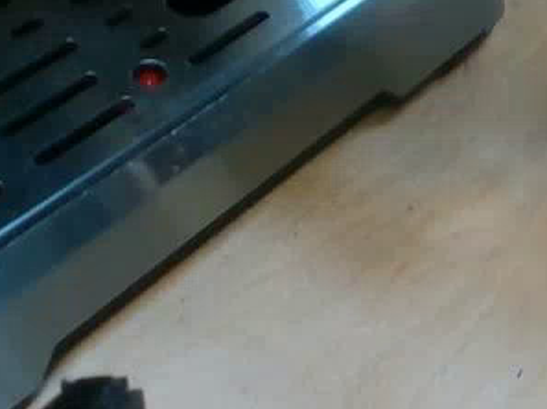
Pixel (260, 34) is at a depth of 14.8 in.
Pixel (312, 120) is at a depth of 15.1 in.
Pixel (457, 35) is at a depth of 16.9 in.
